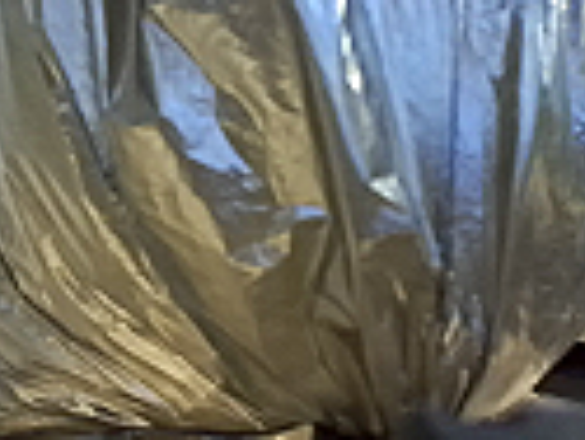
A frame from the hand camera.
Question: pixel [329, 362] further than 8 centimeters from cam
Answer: Yes.

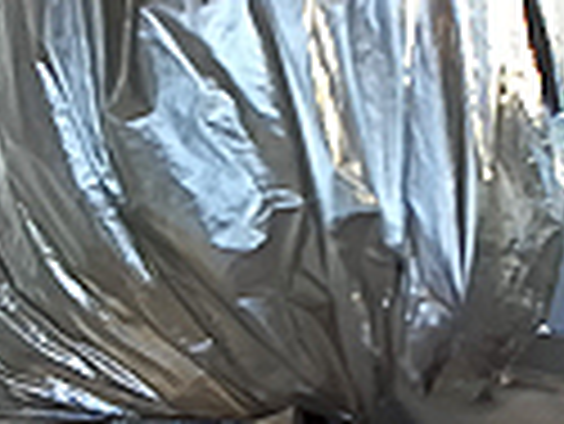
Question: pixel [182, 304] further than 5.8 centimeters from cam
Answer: Yes.

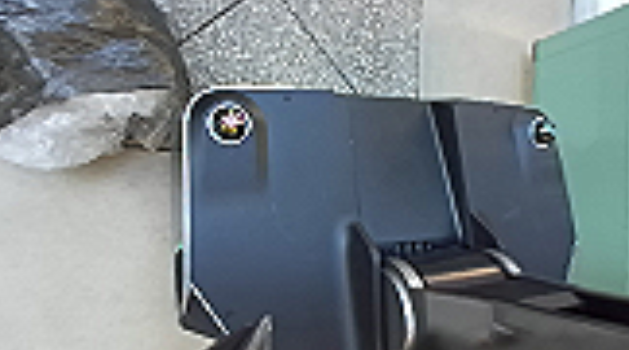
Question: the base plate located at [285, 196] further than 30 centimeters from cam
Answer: Yes.

